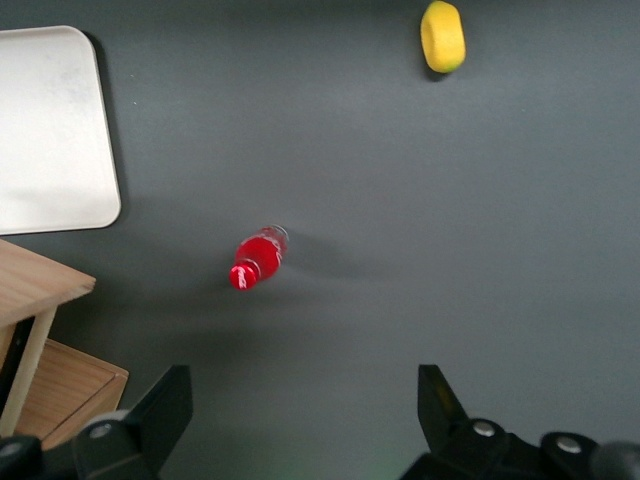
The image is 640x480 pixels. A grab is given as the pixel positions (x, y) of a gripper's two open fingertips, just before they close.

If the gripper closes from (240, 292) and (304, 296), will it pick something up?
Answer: No

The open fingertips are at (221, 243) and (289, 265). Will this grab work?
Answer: No

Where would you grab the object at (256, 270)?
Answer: [[215, 256], [289, 277]]

